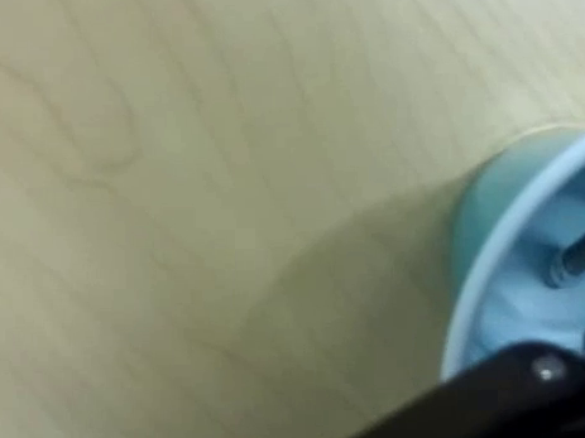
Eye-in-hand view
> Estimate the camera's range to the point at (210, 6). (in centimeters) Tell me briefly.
In this image, the depth of the point at (210, 6) is roughly 24.2 cm.
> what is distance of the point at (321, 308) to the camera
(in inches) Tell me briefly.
The point at (321, 308) lies at roughly 10.0 in from the camera.
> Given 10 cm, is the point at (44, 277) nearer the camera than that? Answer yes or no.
No.
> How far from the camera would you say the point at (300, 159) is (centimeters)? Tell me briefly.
The point at (300, 159) appears at a camera distance of 24.7 cm.
